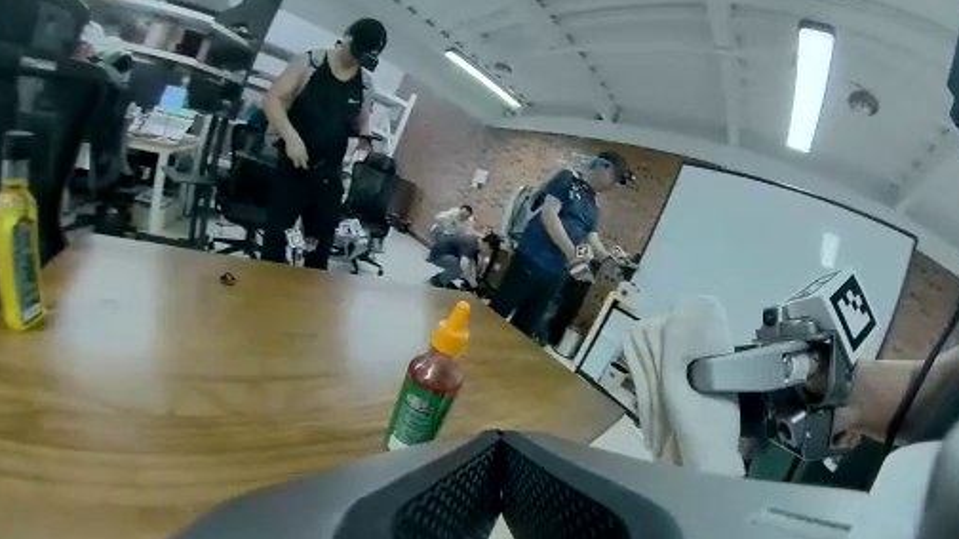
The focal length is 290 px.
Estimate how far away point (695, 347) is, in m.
0.195
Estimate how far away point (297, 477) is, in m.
0.195
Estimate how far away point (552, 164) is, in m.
3.677
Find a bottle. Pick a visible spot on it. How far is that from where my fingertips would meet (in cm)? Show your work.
Where the fingertips would meet: pixel (519, 426), depth: about 11.0 cm
Bottle: pixel (434, 376), depth: about 24.6 cm
Ahead = object depth - fingertip depth = 24.6 - 11.0 = 13.6 cm
Right of the fingertips: about -6.6 cm
Down from the fingertips: about 1.9 cm
Total distance = sqrt(ahead^2 + right^2 + down^2) = sqrt(13.6^2 + (-6.6)^2 + 1.9^2) = 15.2 cm
